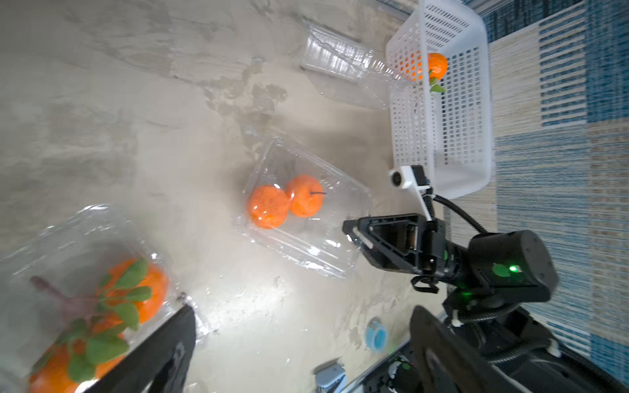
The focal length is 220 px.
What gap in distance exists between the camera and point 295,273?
36.9cm

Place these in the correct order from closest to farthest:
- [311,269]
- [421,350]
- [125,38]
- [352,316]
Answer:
[421,350] → [125,38] → [311,269] → [352,316]

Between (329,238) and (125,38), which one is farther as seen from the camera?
(329,238)

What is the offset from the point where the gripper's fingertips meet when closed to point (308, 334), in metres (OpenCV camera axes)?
(0.008, 0.187, 0.291)

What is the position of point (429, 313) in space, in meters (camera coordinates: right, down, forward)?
(0.050, 0.046, 0.088)

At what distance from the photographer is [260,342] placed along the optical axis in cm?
33.9

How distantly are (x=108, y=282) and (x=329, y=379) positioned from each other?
1.192ft

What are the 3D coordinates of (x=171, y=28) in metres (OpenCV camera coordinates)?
(-0.163, -0.187, 0.269)

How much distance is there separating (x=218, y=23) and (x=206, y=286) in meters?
0.33

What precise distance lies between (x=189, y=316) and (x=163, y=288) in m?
0.20

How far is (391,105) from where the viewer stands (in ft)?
1.55

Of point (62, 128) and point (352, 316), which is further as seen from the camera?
point (352, 316)

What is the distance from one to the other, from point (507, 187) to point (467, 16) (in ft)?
1.23

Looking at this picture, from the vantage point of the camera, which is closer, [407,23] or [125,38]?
[125,38]

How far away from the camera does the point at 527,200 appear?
1.654 feet

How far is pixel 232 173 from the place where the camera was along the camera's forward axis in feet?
1.02

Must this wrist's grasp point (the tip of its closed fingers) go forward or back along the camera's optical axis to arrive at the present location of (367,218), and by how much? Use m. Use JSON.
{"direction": "forward", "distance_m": 0.178}

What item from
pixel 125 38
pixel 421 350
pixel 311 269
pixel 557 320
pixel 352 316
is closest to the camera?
pixel 421 350

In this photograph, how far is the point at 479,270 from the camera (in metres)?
0.27

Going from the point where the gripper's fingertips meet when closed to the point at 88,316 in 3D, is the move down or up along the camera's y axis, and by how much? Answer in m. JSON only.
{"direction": "down", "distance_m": 0.057}

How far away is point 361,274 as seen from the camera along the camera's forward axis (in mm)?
453

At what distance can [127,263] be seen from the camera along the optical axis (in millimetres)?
248

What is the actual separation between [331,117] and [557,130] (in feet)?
1.55

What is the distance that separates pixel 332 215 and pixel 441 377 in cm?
32.9

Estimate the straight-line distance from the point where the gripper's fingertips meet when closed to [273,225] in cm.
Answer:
20.1

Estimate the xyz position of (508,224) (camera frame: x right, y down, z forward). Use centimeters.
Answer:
(50.3, 7.9, 54.0)

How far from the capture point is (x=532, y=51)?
462 mm
